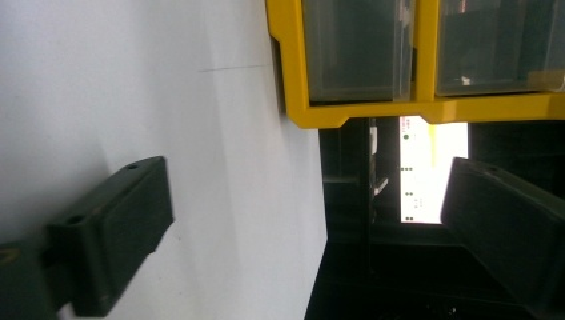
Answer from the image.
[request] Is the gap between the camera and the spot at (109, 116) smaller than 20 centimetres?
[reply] yep
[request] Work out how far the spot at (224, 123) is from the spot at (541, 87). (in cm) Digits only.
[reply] 20.9
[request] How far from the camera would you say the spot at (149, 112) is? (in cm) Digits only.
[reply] 10.9
